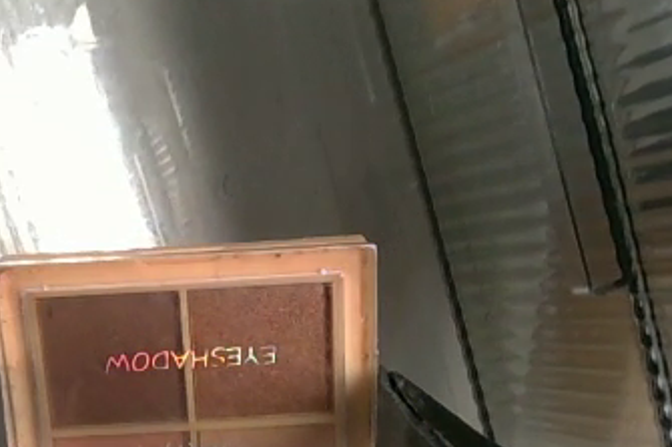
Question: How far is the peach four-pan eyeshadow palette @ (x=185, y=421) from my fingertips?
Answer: 0.007 meters

